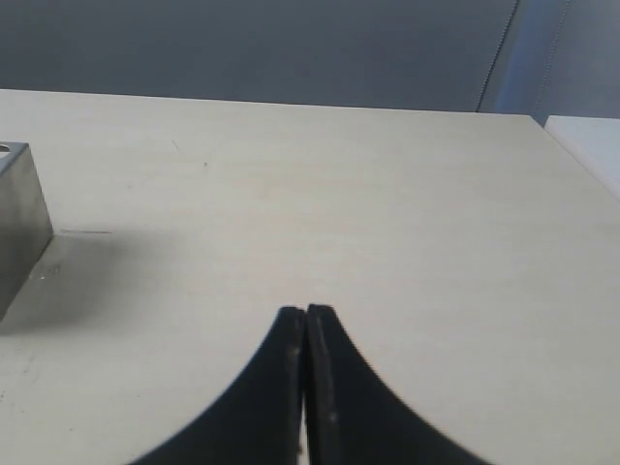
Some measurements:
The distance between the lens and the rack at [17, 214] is 13.5 in.
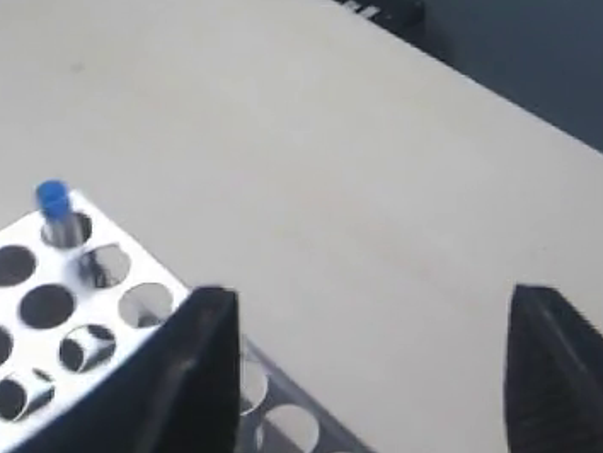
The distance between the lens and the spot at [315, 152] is 21.0 in.
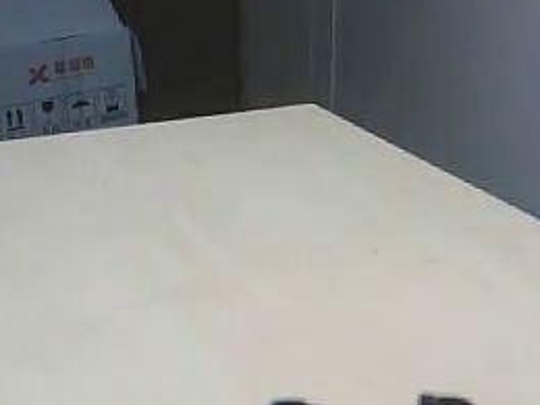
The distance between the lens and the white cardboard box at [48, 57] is 54.2 in.
